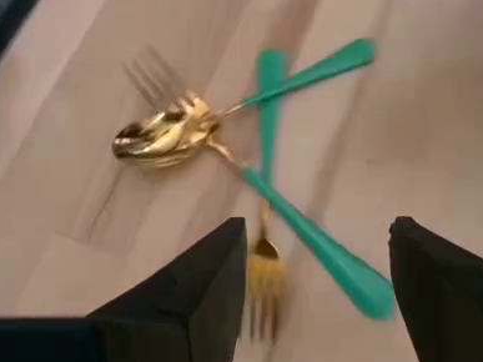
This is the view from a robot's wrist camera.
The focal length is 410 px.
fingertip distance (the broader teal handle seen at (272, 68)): 18.0 cm
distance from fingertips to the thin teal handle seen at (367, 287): 13.1 cm
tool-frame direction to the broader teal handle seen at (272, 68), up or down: up
